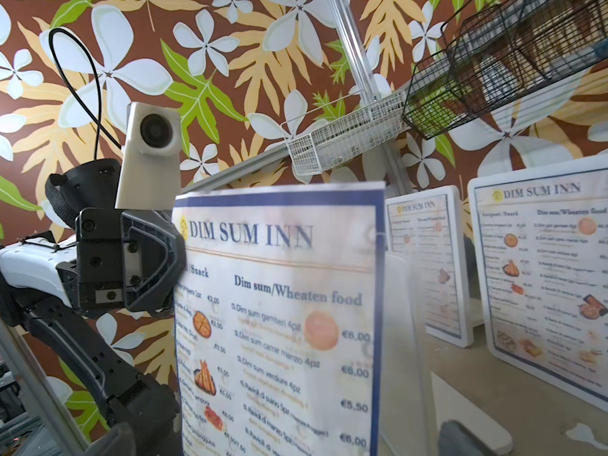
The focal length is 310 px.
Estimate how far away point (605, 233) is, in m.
0.255
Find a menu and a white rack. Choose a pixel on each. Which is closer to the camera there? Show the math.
Menu: pixel (547, 223), depth: about 30.1 cm
White rack: pixel (321, 149), depth: about 67.9 cm
Depths: 30.1 < 67.9
Answer: menu
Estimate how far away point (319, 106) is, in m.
0.794
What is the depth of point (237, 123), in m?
0.777
